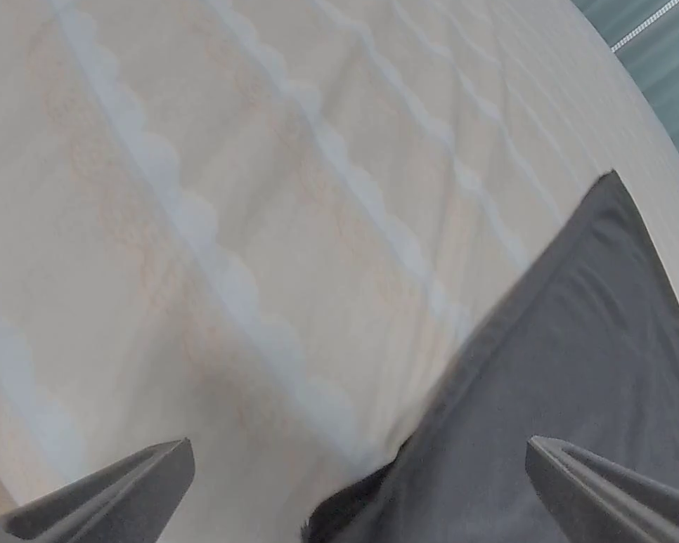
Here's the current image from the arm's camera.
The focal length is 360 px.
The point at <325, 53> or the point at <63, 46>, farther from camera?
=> the point at <325, 53>
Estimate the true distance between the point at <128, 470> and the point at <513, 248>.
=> 211 mm
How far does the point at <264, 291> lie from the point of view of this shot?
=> 130 mm
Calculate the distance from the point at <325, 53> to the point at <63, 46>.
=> 134 mm
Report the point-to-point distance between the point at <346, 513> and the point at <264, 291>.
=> 86 mm
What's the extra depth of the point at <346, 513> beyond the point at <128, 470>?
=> 44 mm
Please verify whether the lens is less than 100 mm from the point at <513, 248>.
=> no
